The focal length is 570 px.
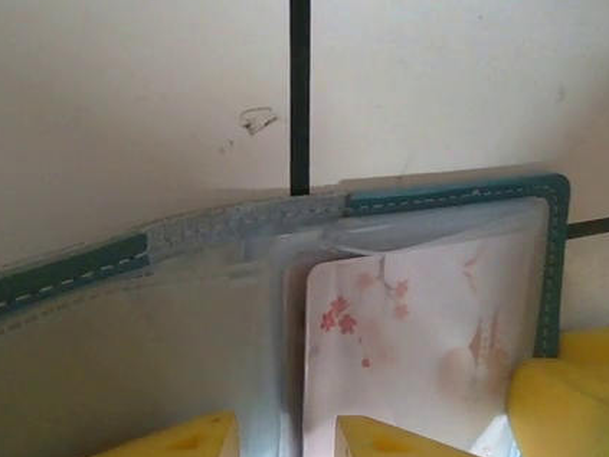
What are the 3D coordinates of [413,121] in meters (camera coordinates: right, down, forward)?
(0.021, -0.021, 0.112)

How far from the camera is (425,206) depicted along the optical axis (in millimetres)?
115

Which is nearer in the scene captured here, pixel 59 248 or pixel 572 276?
pixel 59 248

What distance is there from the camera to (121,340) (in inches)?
3.44

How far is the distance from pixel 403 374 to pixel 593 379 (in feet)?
0.118

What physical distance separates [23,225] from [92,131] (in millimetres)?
18

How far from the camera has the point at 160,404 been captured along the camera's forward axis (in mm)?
92

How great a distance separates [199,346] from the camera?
94 millimetres

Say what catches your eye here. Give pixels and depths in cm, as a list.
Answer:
- card holder (6, 303): 7.9 cm
- pale credit card (432, 323): 11.5 cm

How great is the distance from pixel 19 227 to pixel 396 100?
0.070 meters

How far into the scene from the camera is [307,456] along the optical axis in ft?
0.347

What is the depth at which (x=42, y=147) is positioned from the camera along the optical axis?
0.083 metres

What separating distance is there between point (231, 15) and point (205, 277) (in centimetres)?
4.2

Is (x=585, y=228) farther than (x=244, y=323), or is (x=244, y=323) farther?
(x=585, y=228)

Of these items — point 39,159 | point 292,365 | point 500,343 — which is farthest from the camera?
point 500,343

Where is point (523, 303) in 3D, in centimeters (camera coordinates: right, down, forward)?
(4.9, 1.7, 13.1)

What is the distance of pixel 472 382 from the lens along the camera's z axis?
0.406ft

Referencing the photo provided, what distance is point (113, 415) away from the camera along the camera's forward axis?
0.088 metres
